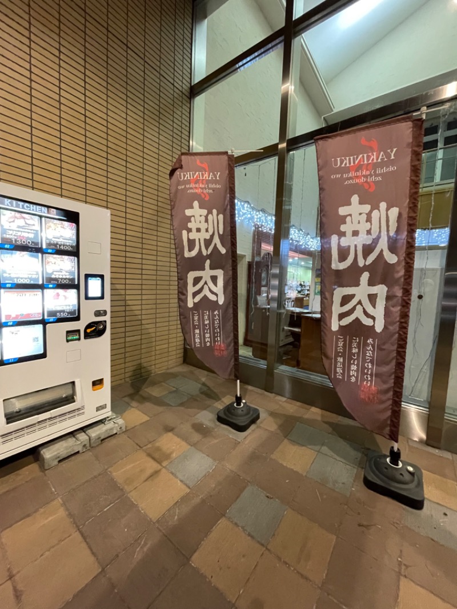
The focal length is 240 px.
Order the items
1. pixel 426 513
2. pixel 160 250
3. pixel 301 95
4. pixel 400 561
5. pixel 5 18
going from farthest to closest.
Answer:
1. pixel 301 95
2. pixel 160 250
3. pixel 5 18
4. pixel 426 513
5. pixel 400 561

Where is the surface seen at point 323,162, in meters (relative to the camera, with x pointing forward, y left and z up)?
(1.79, -0.69, 1.03)

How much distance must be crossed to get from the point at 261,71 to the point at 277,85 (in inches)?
20.0

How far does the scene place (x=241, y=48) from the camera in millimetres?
4383

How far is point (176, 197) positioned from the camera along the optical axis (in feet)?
7.70

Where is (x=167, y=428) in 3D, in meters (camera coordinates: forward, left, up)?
(2.42, 0.60, -1.23)

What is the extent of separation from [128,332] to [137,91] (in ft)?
10.1

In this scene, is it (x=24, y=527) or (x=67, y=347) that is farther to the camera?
(x=67, y=347)

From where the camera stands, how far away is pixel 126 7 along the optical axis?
2900 mm

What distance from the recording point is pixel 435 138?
2467 mm

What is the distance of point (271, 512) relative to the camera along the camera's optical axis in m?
1.58

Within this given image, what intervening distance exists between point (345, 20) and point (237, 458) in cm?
582

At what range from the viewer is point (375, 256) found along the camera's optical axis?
1673mm

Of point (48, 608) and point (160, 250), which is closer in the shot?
point (48, 608)

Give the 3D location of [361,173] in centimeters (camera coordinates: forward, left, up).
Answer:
(166, -90, 88)

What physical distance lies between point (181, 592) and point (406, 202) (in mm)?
2446

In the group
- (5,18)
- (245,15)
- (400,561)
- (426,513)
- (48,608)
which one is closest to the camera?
(48,608)

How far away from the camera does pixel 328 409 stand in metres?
2.83

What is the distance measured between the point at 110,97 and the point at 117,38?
2.27 ft

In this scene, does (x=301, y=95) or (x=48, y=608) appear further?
(x=301, y=95)

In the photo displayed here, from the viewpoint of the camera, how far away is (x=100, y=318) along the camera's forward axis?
2.21 metres

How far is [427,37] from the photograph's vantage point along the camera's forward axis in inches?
126

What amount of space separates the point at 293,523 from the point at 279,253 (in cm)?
255
